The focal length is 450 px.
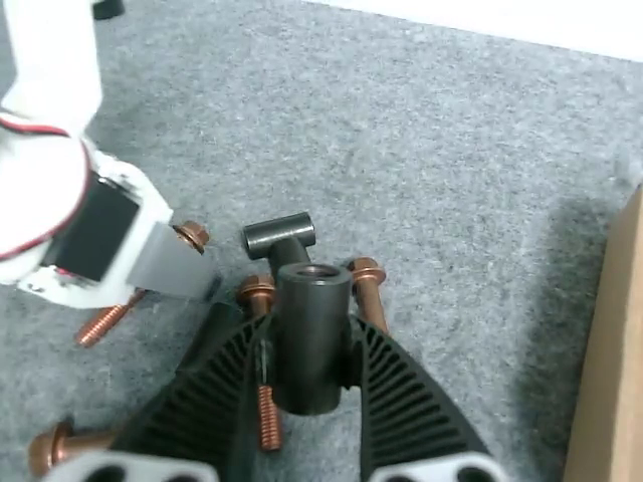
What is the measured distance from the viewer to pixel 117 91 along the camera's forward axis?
32.0 cm

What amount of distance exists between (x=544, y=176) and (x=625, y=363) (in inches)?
5.80

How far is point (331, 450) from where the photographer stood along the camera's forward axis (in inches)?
6.97

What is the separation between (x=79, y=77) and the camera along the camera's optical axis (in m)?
0.14

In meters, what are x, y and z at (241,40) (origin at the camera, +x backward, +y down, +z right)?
(-0.369, -0.163, -0.074)

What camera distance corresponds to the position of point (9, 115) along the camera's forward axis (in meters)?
0.13

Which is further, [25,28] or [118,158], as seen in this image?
[118,158]

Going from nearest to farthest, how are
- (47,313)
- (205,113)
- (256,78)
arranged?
1. (47,313)
2. (205,113)
3. (256,78)

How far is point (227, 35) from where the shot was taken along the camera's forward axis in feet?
1.23

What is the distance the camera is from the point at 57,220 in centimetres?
13.3

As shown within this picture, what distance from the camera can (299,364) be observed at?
0.12 meters

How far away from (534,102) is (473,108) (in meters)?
0.05

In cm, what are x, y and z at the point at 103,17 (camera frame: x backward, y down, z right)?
(-38.3, -18.9, -19.4)

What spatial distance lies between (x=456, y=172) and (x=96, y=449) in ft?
0.75

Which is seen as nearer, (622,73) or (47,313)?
(47,313)

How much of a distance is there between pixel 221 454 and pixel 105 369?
0.14 metres

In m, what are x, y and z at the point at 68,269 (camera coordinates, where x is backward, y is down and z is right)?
(-0.142, 0.009, -0.082)

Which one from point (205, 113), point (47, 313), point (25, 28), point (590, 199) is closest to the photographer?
point (25, 28)

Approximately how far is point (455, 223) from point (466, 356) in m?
0.08

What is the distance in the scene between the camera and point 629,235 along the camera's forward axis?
0.20 m

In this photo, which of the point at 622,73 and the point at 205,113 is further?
the point at 622,73

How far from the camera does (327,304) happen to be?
0.11m
